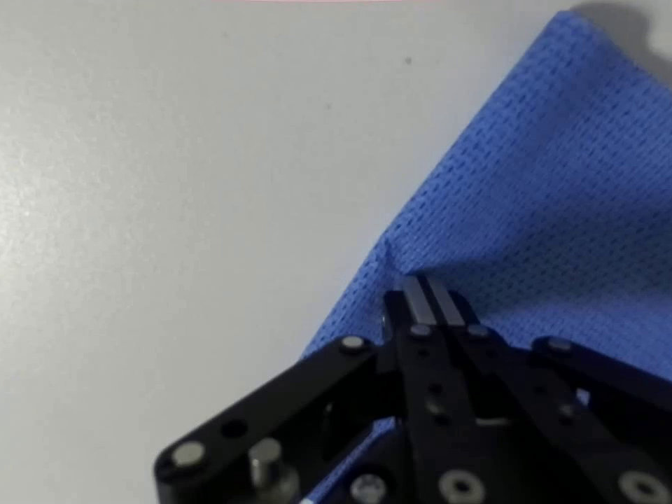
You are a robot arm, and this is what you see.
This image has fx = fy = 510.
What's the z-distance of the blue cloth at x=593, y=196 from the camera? 0.163 m
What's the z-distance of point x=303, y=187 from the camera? 0.172 m
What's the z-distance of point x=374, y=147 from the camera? 0.167 m
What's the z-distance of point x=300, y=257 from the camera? 0.181 m
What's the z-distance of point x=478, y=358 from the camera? 0.121 m
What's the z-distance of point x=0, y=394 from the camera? 0.202 m
